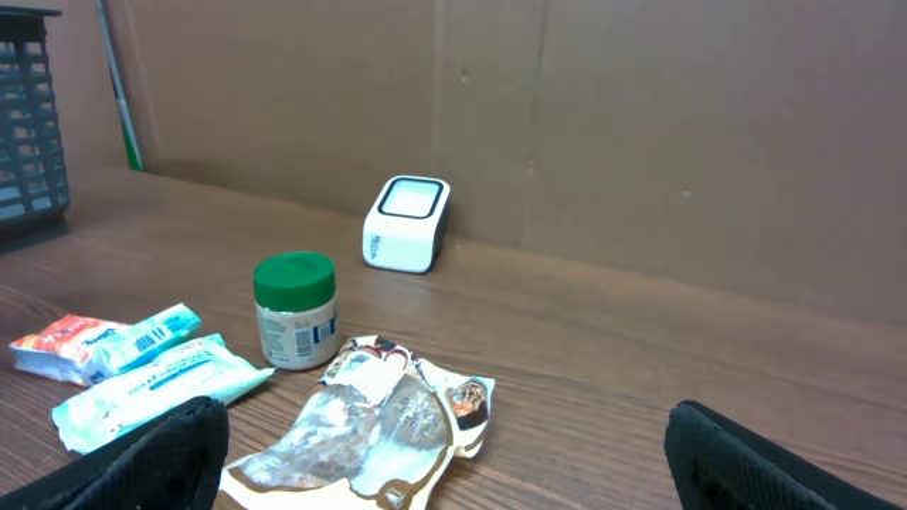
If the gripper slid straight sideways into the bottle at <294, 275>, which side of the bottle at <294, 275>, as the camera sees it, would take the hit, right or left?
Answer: Right.
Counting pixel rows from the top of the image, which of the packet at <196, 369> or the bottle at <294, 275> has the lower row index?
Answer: The bottle.
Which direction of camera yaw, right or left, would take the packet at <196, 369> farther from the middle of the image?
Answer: Right.
